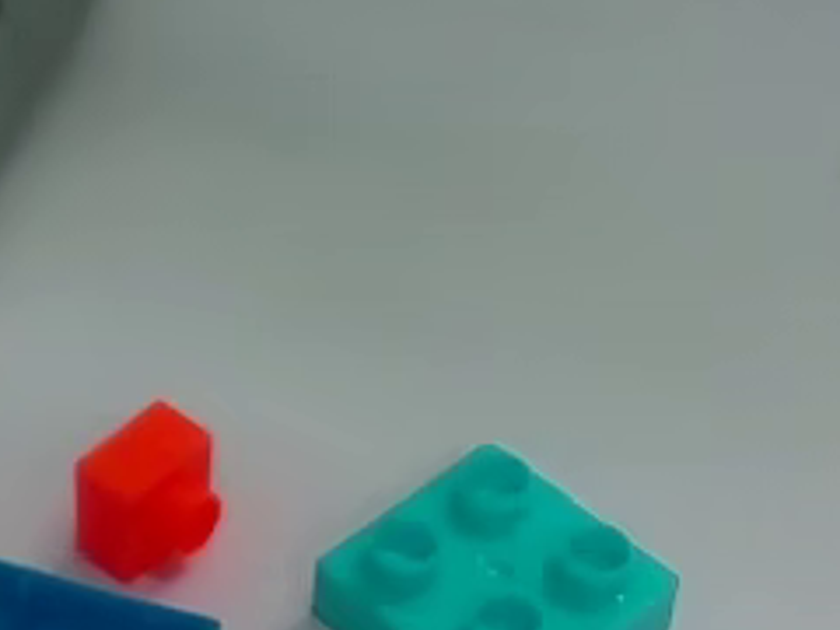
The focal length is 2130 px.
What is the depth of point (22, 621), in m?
0.25
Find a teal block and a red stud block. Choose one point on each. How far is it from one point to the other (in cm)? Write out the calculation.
Teal block: pixel (491, 589), depth ≈ 25.4 cm
Red stud block: pixel (148, 509), depth ≈ 25.8 cm
Gap in the image plane ≈ 4.2 cm
Depth gap = 25.8 − 25.4 = 0.4 cm
Straight-line distance = √(gap in the image plane² + depth gap²) = √(4.2² + 0.4²) = 4.2 cm
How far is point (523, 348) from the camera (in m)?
0.30
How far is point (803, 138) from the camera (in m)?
0.34
